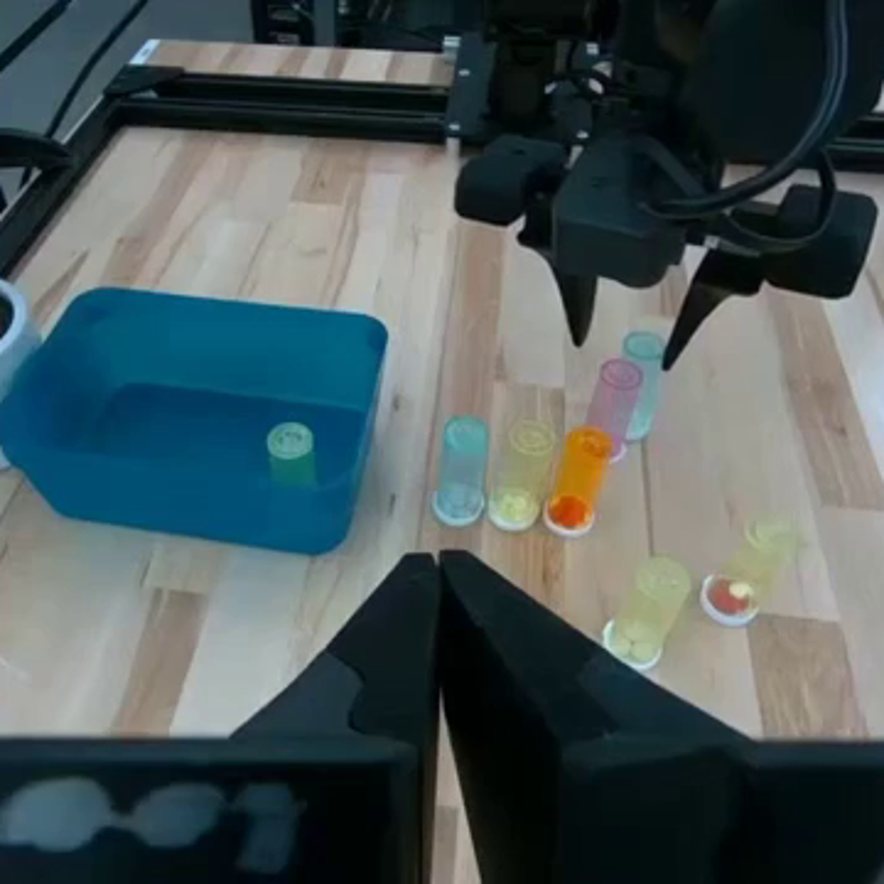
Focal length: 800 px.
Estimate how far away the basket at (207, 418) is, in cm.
45.8
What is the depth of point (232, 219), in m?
0.62
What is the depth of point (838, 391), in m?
0.49
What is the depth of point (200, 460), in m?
0.46
